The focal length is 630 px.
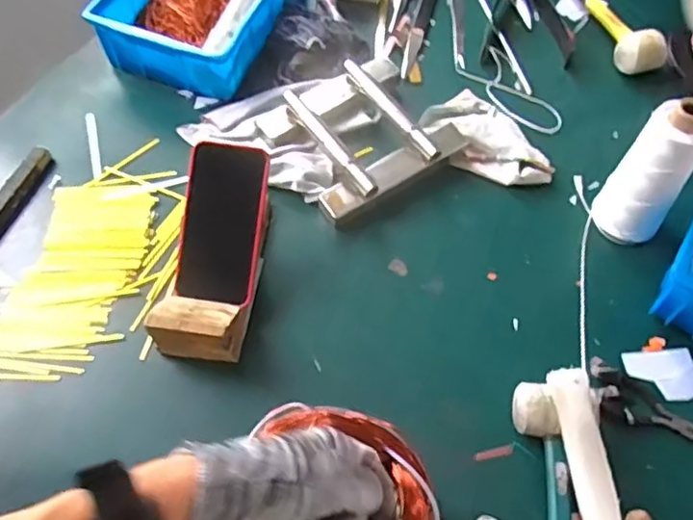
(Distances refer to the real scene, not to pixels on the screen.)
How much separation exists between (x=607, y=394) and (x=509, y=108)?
38.8cm

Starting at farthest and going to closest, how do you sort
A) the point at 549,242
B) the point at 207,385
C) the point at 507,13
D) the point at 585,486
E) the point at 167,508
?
the point at 507,13 → the point at 549,242 → the point at 207,385 → the point at 585,486 → the point at 167,508

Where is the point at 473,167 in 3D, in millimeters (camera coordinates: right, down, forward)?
(154, -113, 765)

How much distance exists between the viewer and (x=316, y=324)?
0.661 metres

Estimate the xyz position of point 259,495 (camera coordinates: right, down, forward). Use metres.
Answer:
(-0.043, 0.116, 0.311)

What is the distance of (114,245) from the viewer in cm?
70.8

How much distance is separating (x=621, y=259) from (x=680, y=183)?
107mm

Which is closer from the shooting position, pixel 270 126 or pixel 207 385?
pixel 207 385

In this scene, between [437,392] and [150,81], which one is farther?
[150,81]

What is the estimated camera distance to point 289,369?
63.5 centimetres

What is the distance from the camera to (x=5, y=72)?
142.9 centimetres

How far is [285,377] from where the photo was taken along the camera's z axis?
63.1 cm

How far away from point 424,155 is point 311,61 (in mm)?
217

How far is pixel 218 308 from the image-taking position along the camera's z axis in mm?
632

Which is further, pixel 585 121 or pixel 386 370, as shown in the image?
pixel 585 121

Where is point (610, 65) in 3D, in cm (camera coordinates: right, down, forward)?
(35.6, -26.3, 84.9)

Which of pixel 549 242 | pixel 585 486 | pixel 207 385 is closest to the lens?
pixel 585 486

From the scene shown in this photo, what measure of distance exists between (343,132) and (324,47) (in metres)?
0.127

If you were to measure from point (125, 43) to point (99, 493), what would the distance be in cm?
65.1

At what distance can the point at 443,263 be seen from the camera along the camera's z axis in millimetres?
710

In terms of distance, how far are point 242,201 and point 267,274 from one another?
9.8 centimetres

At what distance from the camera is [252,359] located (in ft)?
2.115

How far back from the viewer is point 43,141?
2.739 ft
